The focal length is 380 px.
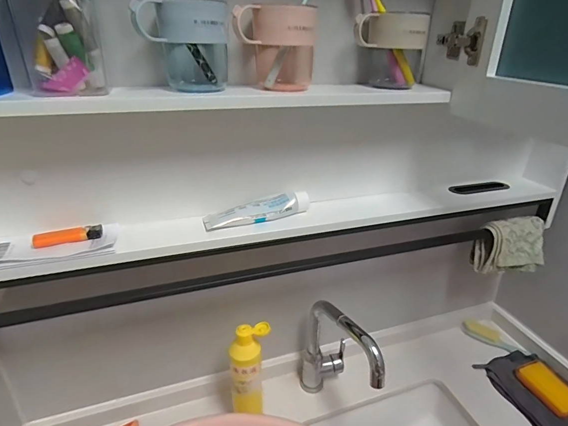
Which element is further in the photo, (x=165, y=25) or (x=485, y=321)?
(x=485, y=321)

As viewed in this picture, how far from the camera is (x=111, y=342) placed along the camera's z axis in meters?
0.753

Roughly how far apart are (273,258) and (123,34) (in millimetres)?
500

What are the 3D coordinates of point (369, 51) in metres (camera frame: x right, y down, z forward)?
(0.129, -0.243, 0.566)

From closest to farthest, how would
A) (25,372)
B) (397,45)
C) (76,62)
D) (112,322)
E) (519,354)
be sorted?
1. (76,62)
2. (397,45)
3. (25,372)
4. (112,322)
5. (519,354)

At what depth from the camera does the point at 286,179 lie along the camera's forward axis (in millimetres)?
871

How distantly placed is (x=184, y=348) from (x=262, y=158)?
17.32 inches

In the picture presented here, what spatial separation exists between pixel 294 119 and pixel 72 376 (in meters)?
0.644

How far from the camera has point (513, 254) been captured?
73.1cm

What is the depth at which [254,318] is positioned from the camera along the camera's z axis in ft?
2.741

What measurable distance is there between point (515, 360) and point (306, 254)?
52.0 centimetres

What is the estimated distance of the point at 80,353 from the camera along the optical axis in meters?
0.720

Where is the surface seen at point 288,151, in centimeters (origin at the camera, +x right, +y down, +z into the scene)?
(1.1, -13.6, 84.0)

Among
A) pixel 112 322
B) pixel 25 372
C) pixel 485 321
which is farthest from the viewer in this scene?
pixel 485 321

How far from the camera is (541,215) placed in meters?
0.762

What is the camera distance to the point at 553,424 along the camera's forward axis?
0.689 meters

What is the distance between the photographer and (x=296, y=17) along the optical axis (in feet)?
1.538

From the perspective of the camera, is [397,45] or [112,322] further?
[112,322]

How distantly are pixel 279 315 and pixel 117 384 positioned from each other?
33.8cm

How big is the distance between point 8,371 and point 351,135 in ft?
2.361

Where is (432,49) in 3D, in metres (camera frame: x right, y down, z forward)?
(0.243, -0.267, 0.608)

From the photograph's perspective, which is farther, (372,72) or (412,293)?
(412,293)

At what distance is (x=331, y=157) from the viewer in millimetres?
808
